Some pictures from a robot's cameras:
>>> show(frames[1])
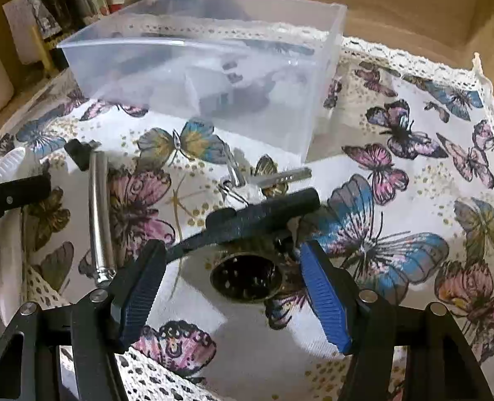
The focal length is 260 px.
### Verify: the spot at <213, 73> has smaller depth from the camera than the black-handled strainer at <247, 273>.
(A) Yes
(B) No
B

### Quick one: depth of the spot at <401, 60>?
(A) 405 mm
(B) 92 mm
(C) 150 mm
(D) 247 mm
D

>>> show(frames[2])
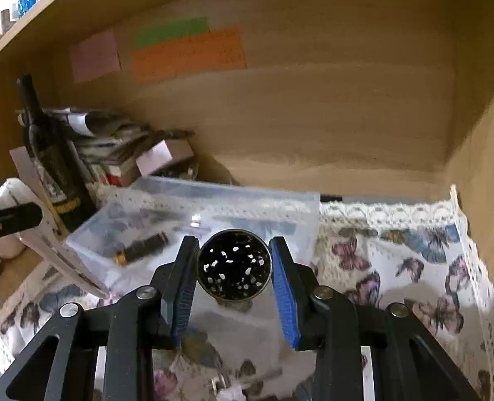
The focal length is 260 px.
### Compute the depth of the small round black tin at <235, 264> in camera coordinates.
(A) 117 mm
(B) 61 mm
A

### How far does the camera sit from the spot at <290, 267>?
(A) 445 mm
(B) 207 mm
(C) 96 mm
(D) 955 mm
C

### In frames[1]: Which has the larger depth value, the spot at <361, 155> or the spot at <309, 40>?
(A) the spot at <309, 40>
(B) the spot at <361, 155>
A

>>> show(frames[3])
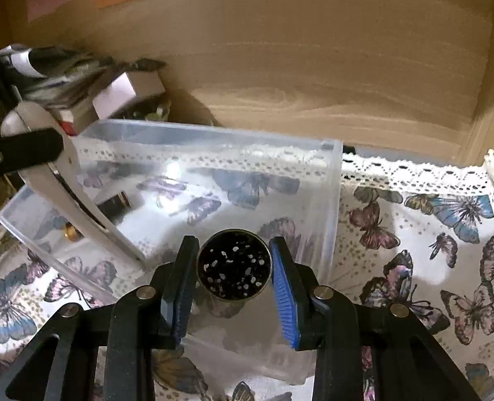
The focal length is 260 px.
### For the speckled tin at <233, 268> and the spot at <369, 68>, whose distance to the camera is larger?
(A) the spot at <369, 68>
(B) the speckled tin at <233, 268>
A

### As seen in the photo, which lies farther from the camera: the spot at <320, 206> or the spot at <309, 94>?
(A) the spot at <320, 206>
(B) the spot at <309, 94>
B

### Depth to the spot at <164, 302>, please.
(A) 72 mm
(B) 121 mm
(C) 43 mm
A

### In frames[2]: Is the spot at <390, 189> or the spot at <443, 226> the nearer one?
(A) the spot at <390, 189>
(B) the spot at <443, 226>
B

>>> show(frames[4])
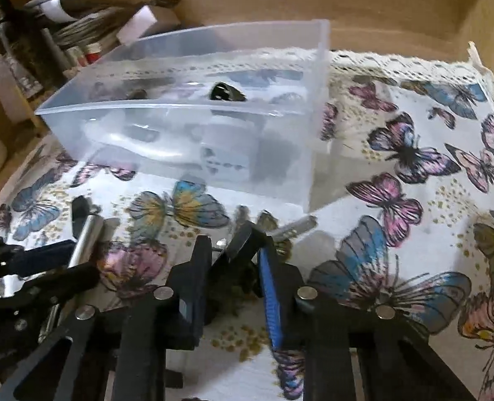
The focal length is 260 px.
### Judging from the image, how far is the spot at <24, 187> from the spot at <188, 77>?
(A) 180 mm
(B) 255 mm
B

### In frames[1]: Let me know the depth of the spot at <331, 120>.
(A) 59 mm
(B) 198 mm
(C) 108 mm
B

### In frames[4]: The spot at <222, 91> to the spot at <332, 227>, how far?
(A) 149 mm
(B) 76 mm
A

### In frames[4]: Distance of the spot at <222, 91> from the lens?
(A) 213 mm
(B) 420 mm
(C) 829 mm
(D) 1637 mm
A

